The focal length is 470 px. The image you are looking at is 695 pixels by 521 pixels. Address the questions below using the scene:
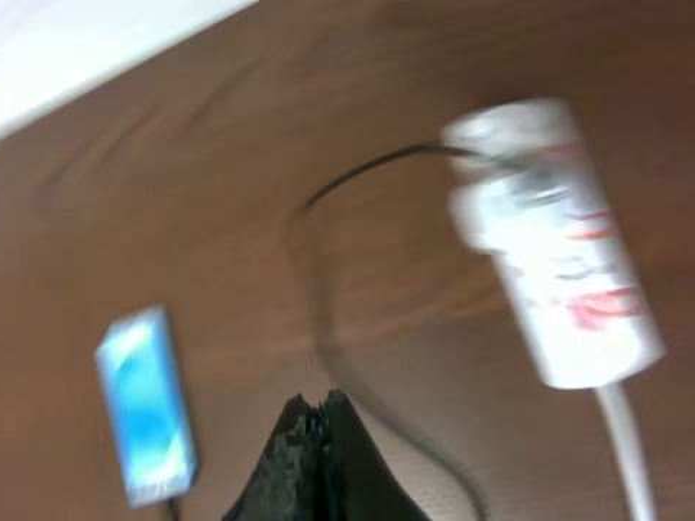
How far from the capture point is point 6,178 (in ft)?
1.68

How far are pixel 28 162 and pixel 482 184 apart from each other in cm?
49.7

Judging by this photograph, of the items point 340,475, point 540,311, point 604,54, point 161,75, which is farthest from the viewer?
point 161,75

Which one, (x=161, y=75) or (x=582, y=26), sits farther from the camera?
(x=161, y=75)

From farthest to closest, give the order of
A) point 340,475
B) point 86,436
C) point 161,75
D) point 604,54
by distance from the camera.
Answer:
point 161,75
point 86,436
point 604,54
point 340,475

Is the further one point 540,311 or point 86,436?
point 86,436

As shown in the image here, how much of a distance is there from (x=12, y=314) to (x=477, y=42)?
1.778 feet

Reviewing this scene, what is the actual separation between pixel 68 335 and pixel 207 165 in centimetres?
23.0

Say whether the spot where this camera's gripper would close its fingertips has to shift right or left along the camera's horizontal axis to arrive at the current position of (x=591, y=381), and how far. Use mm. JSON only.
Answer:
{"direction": "right", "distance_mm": 172}

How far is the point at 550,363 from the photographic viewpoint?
33.8 cm

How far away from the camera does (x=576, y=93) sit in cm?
37.6

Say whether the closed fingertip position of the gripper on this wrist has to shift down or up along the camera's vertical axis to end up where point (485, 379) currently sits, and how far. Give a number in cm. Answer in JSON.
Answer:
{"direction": "down", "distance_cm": 5.5}

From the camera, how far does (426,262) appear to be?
38.6 cm

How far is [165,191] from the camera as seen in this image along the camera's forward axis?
1.493 feet

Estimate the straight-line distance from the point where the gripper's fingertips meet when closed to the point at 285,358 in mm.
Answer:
317

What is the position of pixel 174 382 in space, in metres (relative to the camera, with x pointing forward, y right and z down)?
(0.426, -0.162, 0.114)

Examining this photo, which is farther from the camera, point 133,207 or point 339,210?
point 133,207

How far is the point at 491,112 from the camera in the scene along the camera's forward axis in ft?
1.19

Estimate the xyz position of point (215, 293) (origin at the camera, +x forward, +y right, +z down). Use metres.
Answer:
(0.428, -0.124, 0.030)

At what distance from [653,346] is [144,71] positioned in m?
0.52

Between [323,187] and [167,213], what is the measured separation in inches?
6.38

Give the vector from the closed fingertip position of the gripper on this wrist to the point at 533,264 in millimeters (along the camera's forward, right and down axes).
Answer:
(251, 140, -32)

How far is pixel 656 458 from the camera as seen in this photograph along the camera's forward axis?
13.14 inches

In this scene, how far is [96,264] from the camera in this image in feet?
1.53

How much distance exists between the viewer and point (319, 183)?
16.45 inches

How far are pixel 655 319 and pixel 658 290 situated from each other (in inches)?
0.80

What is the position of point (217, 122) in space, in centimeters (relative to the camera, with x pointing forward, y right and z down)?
(45.0, -12.8, -13.6)
